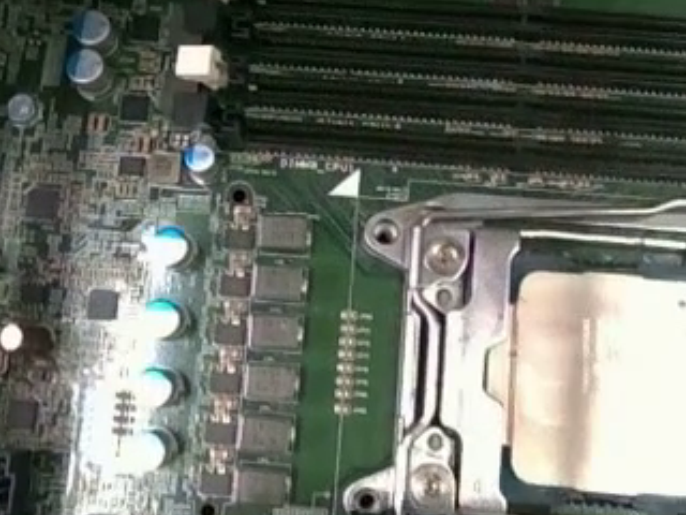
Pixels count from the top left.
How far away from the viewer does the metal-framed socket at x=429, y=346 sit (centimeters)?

17.9

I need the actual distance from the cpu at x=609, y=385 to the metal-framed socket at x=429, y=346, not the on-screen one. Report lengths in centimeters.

3.7

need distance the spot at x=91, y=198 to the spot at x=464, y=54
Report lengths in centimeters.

9.0

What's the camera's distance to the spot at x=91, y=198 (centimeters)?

18.9

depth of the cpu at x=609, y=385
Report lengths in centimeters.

17.4

